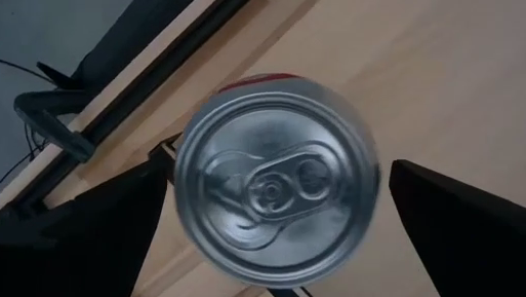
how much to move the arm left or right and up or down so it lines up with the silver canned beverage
0.3 cm left, 1.2 cm up
